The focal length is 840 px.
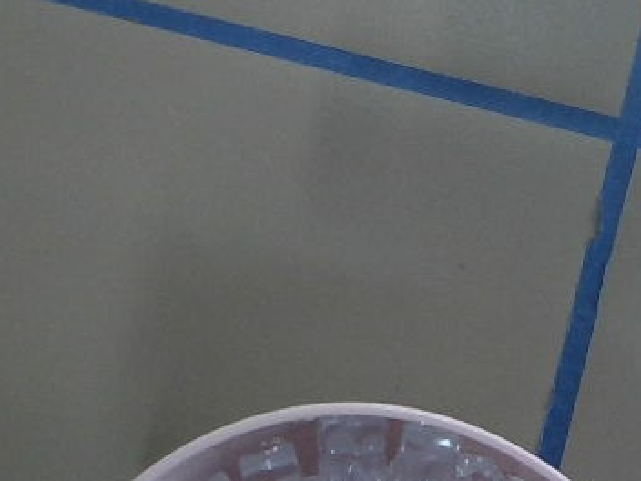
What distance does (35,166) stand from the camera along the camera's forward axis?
1.188ft

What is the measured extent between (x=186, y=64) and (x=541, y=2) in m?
0.150

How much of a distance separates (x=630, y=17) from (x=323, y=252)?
15.8 centimetres

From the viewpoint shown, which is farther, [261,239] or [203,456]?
[261,239]

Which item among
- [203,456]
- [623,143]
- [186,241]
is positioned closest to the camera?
[203,456]

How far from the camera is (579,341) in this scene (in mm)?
331

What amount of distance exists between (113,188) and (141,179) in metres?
0.012

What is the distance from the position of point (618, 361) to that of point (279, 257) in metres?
0.141

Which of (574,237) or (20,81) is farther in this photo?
(20,81)

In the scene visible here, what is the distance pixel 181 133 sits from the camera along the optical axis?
0.354 m

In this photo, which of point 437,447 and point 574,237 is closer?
point 437,447

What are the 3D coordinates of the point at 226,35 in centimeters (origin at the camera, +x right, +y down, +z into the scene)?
(-3.9, -8.6, 35.1)

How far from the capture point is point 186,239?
1.158 ft

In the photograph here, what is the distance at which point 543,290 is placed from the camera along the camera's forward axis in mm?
333

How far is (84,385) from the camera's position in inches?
14.10

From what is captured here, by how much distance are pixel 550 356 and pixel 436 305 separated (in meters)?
0.049

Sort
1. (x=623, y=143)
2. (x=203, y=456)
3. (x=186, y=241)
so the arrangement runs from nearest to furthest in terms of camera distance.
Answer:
(x=203, y=456) → (x=623, y=143) → (x=186, y=241)

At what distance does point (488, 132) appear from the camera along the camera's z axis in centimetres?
33.6

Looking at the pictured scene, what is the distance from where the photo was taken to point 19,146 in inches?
14.31

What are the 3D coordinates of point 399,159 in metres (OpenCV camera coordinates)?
(0.032, -0.033, 0.341)

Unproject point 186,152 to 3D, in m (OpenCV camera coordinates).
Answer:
(-0.055, -0.037, 0.354)

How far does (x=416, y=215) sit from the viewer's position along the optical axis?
0.340 meters

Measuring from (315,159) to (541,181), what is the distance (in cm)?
9.2
